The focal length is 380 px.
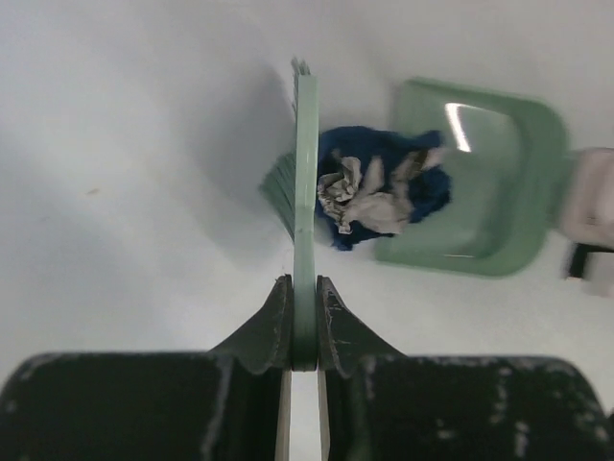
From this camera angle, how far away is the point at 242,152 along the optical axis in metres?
0.275

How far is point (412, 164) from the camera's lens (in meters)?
0.281

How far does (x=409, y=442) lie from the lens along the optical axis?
0.103 ft

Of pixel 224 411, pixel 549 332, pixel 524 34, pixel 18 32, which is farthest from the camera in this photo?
pixel 549 332

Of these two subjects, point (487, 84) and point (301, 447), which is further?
point (301, 447)

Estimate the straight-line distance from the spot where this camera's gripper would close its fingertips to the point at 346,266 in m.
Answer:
0.151

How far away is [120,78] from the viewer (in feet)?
0.844

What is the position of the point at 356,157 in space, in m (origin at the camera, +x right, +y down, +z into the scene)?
(0.035, -0.058, 0.284)

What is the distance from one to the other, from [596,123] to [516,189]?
0.087 metres

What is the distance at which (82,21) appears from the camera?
0.249 meters

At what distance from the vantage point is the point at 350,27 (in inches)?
10.69

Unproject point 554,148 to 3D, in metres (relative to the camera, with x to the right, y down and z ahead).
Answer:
(0.201, -0.070, 0.306)

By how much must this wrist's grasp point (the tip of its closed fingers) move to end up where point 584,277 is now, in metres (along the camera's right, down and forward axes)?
(0.121, 0.001, 0.012)

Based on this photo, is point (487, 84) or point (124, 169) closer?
point (124, 169)

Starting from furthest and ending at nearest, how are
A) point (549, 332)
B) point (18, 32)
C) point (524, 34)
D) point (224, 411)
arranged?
1. point (549, 332)
2. point (524, 34)
3. point (18, 32)
4. point (224, 411)

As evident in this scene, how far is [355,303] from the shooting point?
303mm

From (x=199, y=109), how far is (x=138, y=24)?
6.8cm

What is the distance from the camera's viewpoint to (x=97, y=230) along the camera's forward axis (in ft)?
0.885

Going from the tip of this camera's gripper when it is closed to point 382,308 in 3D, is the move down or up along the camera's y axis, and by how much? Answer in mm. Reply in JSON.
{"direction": "down", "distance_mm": 44}

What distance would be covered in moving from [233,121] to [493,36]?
0.209 meters

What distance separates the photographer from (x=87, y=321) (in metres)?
0.278

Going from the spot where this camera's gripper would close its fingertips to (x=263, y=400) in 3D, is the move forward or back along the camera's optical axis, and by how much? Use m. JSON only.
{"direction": "back", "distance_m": 0.090}

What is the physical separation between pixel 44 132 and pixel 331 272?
0.746 ft

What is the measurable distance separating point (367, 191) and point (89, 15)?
227 millimetres

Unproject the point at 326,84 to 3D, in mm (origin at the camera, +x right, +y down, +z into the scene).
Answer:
(12, -110, 275)

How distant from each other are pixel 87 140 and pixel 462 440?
297 millimetres

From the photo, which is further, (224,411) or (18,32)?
(18,32)
